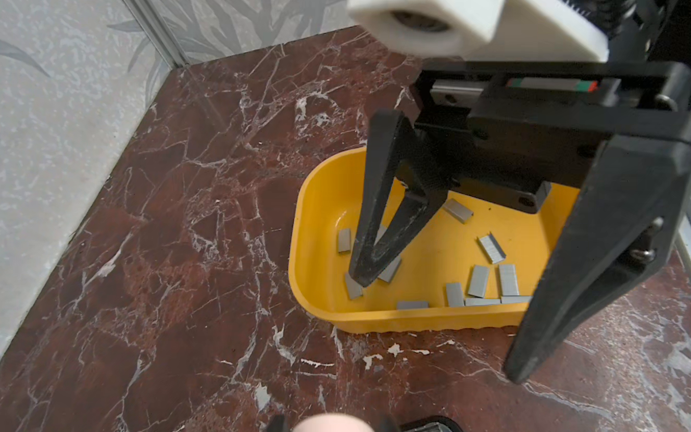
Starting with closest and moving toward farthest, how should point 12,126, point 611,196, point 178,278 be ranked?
point 611,196, point 178,278, point 12,126

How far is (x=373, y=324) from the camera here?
0.271 meters

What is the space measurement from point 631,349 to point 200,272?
40.5cm

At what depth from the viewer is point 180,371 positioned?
338 millimetres

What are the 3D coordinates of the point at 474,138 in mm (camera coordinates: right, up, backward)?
(55, 31, -154)

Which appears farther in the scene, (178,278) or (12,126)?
(12,126)

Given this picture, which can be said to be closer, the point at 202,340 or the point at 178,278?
the point at 202,340

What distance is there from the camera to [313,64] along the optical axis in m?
0.586

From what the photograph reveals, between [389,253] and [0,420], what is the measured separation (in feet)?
1.570

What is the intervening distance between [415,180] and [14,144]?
23.38 inches

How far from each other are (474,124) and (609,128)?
4.6cm

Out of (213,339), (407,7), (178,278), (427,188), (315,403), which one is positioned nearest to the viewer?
(407,7)

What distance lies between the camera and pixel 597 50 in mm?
122

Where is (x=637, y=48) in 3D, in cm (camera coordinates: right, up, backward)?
(11.7, 6.2, -14.7)

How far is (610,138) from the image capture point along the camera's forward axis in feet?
0.369

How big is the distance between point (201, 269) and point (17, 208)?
1.018 ft

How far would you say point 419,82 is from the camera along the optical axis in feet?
0.576

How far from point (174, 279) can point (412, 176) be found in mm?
341

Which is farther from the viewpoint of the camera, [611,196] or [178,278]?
[178,278]

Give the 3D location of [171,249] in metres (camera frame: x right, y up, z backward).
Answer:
(-0.221, -0.041, -0.438)

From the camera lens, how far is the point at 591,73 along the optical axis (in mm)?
125

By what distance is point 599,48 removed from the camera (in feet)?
0.402

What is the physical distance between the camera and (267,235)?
407 mm
